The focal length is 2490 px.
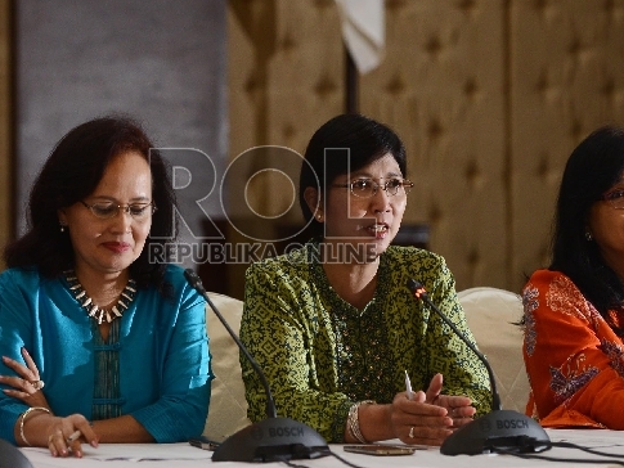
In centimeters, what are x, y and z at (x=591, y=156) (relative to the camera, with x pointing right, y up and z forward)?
(57, 16, 511)

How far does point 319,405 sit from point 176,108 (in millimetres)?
3950

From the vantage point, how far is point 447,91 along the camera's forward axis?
9616 mm

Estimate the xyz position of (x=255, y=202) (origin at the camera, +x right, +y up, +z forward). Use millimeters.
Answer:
(-210, 117, 9231)

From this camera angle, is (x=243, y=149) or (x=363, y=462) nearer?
(x=363, y=462)

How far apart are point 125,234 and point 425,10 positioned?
17.4ft

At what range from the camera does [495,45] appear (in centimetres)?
970

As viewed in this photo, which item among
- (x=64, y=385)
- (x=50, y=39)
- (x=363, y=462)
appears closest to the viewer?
(x=363, y=462)

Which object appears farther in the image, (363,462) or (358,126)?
(358,126)

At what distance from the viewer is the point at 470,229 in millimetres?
9701

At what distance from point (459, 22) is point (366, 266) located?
5.00 meters

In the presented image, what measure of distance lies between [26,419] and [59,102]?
3978 mm

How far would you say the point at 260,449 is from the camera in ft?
11.0

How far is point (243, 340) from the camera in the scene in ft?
15.3

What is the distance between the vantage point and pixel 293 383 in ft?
14.5

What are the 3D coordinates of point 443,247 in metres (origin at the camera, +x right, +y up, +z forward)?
(0.51, -0.05, 9.66)

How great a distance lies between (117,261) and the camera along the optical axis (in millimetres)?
4397

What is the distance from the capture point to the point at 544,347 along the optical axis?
15.9 ft

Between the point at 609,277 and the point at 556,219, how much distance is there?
0.70 ft

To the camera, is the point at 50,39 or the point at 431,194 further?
the point at 431,194

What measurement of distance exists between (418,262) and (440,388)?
58 centimetres

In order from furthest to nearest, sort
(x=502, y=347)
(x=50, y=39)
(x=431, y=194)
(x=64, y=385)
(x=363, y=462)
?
(x=431, y=194), (x=50, y=39), (x=502, y=347), (x=64, y=385), (x=363, y=462)

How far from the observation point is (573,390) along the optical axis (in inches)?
186
